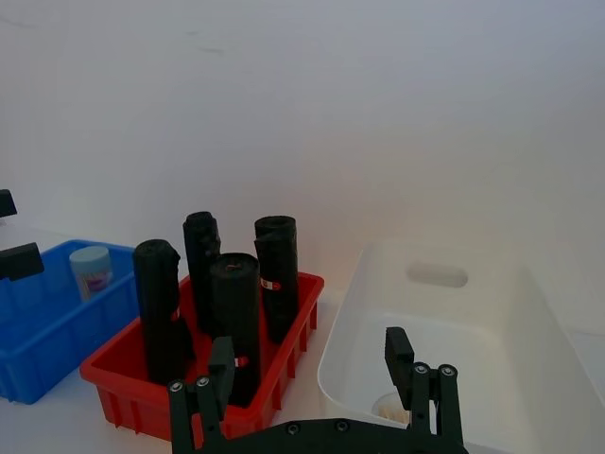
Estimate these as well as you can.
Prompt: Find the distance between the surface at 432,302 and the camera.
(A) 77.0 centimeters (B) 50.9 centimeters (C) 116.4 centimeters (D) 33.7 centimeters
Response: B

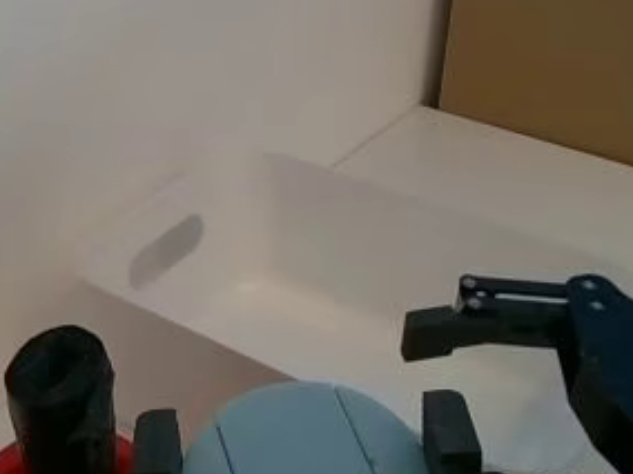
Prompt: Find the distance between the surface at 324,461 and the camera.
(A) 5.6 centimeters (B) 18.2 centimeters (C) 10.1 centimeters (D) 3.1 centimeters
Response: B

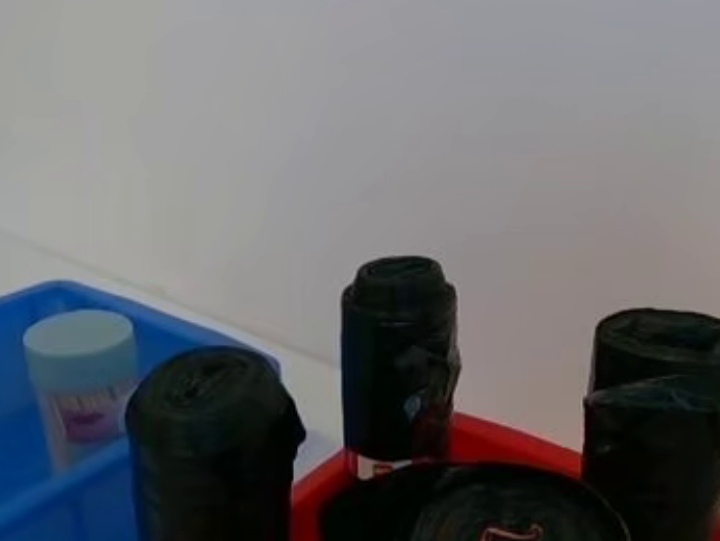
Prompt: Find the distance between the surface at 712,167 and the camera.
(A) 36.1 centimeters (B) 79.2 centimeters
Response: A

